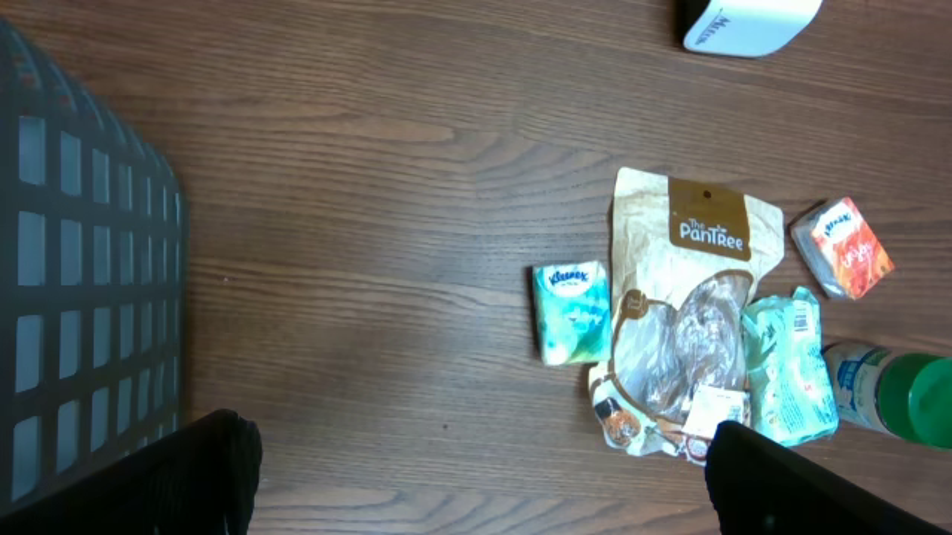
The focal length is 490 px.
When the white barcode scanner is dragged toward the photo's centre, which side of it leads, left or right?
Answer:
left
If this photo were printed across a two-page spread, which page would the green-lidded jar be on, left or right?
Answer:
right
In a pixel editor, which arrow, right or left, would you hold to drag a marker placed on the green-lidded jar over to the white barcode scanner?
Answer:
left
